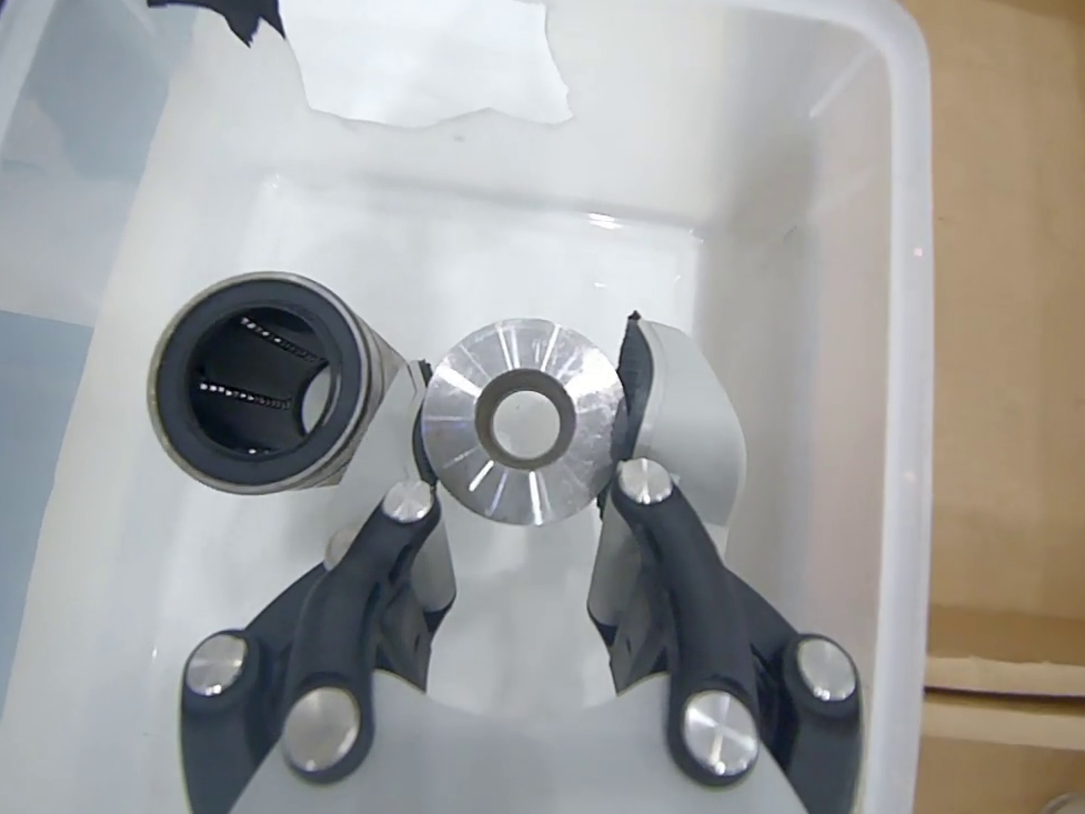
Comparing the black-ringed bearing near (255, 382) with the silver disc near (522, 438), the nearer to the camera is the silver disc.
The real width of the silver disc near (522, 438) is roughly 39 mm.
